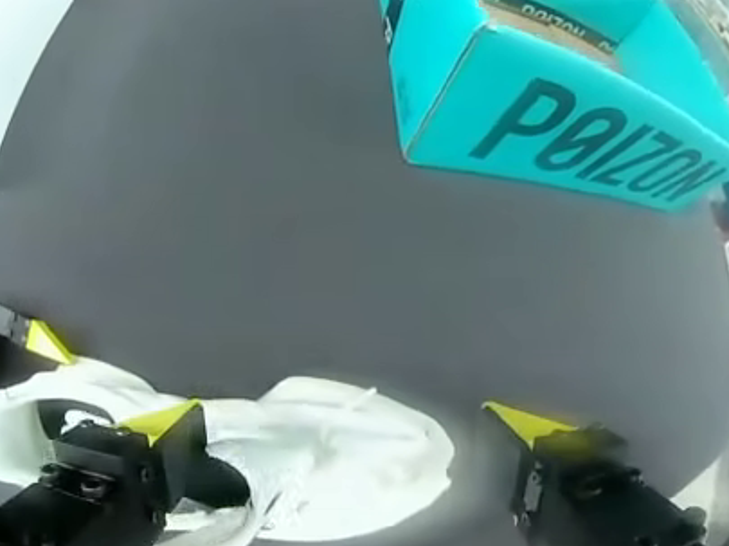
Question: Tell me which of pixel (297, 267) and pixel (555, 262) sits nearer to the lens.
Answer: pixel (297, 267)

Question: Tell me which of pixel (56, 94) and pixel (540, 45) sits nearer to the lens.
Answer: pixel (540, 45)

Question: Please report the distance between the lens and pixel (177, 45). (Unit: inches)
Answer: 11.7 in

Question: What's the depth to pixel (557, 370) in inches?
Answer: 11.8 in

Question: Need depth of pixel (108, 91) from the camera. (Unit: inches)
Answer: 10.7 in

